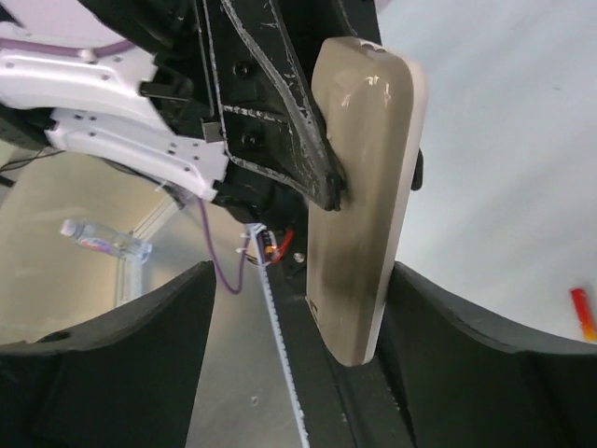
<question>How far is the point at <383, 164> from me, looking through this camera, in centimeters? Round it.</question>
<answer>Roughly 10 centimeters from the viewpoint.</answer>
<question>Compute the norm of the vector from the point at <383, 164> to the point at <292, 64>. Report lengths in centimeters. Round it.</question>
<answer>5 centimeters</answer>
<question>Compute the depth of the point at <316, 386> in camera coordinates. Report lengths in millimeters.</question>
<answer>Somewhere near 435 millimeters.</answer>
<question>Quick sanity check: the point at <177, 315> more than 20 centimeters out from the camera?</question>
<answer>No.</answer>
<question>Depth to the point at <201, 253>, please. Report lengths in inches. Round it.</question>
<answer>Approximately 28 inches.</answer>
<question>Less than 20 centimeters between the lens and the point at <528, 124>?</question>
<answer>No.</answer>
